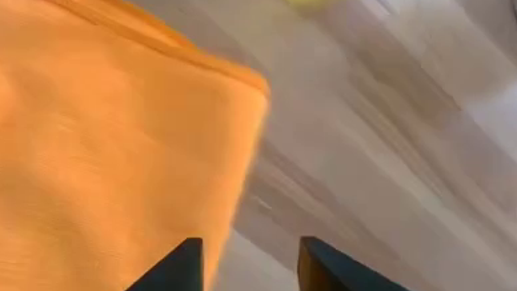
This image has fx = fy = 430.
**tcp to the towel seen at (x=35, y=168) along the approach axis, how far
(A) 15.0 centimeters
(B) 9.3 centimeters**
B

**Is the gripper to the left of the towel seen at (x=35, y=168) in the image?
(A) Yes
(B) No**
B

